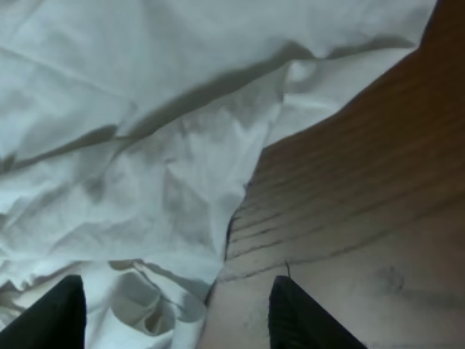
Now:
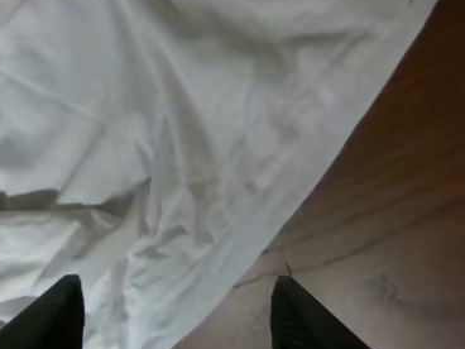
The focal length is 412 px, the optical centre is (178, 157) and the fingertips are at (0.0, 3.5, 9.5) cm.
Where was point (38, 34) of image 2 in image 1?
[66, 19]
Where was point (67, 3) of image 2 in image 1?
out of view
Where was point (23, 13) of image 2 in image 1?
out of view
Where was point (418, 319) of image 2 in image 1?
[426, 309]
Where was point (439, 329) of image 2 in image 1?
[445, 319]
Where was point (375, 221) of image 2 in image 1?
[385, 212]
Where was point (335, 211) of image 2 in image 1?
[345, 204]
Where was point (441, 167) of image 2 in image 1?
[449, 161]
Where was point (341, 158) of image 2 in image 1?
[351, 153]
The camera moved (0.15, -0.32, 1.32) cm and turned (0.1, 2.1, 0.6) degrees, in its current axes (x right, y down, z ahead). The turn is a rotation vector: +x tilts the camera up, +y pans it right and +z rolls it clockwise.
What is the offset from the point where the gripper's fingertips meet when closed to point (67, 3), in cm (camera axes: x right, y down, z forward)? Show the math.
Match in image 1: out of view, so can't triangulate
Estimated depth ≈ 21.4 cm
Right of the camera = (x - centre x) × depth / focal length = (67 - 178) × 21.4 / 412 = -5.8 cm
Down from the camera = (y - centre y) × depth / focal length = (3 - 157) × 21.4 / 412 = -8.0 cm
Offset = (right, down, depth) - fingertips = (-5.8, -8.0, 21.4) - (0.0, 3.5, 9.5) = (-5.8, -11.5, 11.9) cm
Between the fingers? no
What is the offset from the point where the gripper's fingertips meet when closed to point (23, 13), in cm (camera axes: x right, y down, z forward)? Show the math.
Match in image 1: out of view, so can't triangulate
Estimated depth ≈ 22.2 cm
Right of the camera = (x - centre x) × depth / focal length = (23 - 178) × 22.2 / 412 = -8.4 cm
Down from the camera = (y - centre y) × depth / focal length = (13 - 157) × 22.2 / 412 = -7.8 cm
Offset = (right, down, depth) - fingertips = (-8.4, -7.8, 22.2) - (0.0, 3.5, 9.5) = (-8.4, -11.3, 12.7) cm
Between the fingers? no
